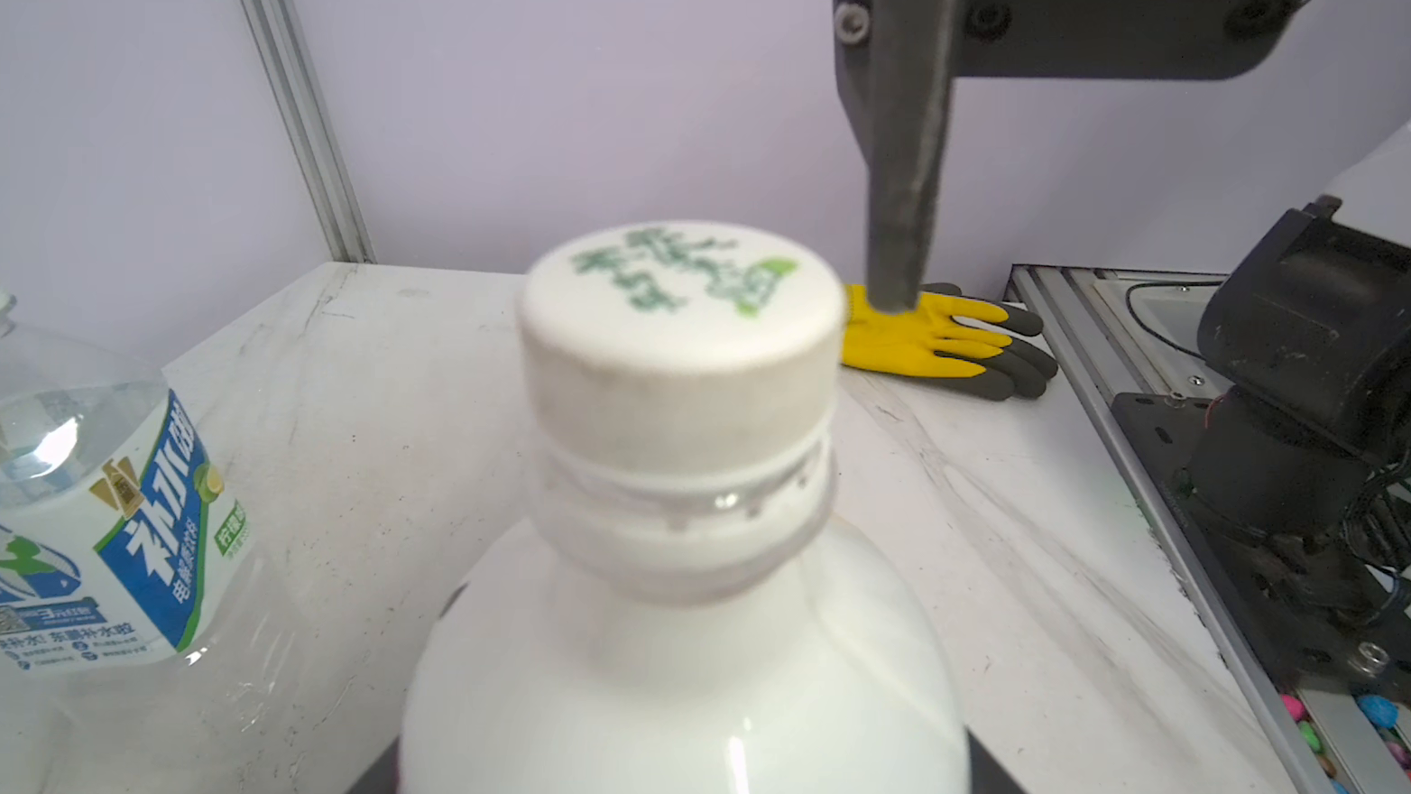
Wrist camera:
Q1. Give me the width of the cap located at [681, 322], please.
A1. ~27 mm

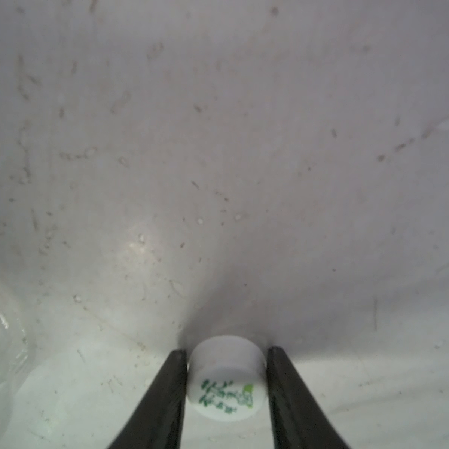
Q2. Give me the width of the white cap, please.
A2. ~27 mm

